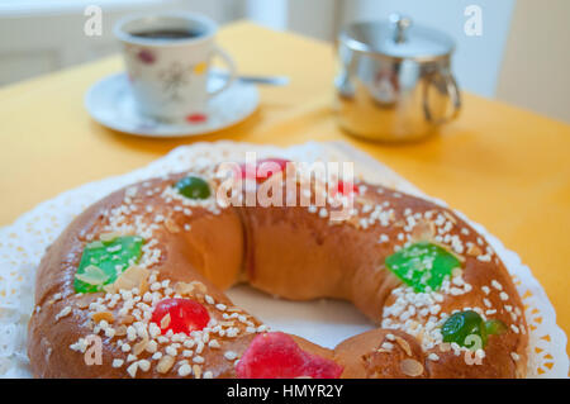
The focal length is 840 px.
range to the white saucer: 0.65m
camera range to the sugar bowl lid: 0.62m
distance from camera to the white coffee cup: 0.62m
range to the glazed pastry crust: 0.51m
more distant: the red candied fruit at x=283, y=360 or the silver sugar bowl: The silver sugar bowl
